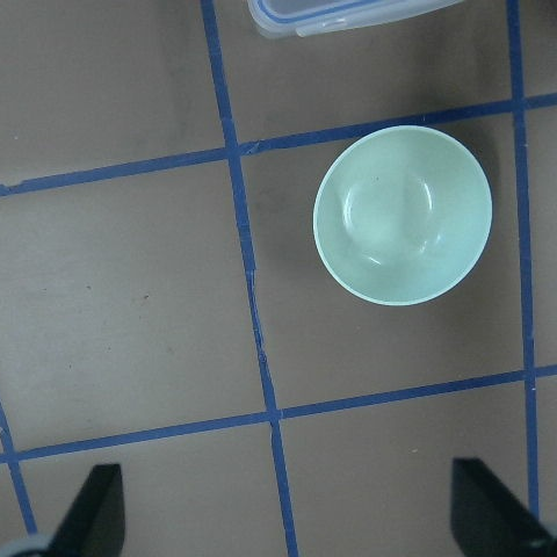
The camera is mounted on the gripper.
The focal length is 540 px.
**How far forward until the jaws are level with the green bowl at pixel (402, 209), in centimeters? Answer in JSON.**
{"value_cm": 30.6}

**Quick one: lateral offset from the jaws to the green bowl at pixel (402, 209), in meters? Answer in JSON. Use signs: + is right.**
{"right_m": 0.120}

